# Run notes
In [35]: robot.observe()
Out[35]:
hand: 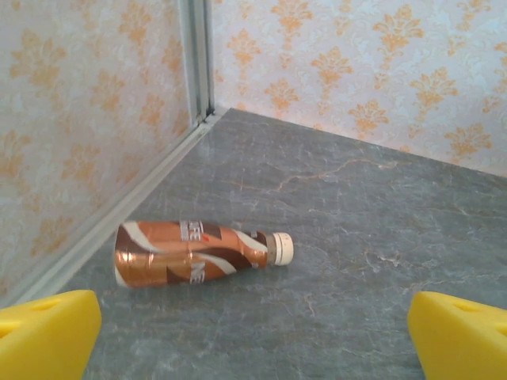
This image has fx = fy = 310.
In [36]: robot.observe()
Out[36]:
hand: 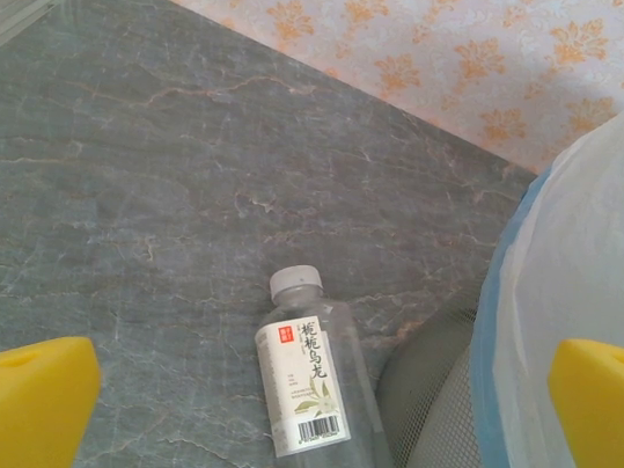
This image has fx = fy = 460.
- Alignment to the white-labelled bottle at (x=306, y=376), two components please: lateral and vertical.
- 1.1 cm left and 17.0 cm down
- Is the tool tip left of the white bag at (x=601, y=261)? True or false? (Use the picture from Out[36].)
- true
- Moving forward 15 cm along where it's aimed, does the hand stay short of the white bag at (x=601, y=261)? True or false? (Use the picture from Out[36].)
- false
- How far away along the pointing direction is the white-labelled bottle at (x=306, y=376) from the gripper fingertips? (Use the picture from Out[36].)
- about 14.9 cm
